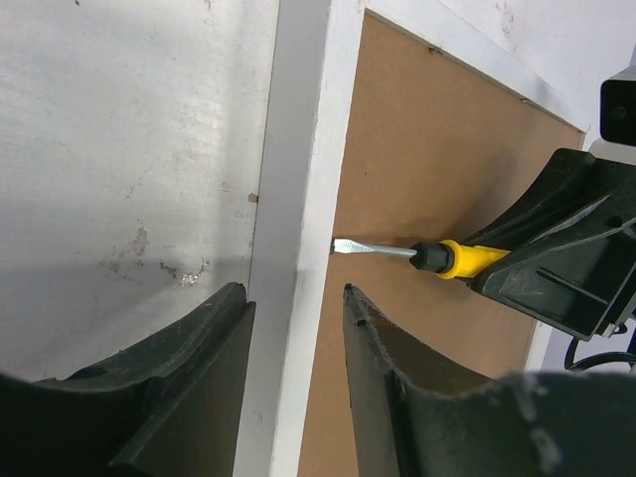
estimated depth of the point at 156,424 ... 2.4 inches
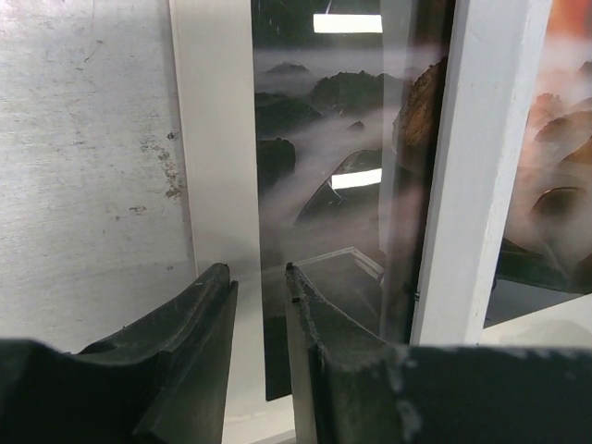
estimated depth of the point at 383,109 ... 6.3 inches
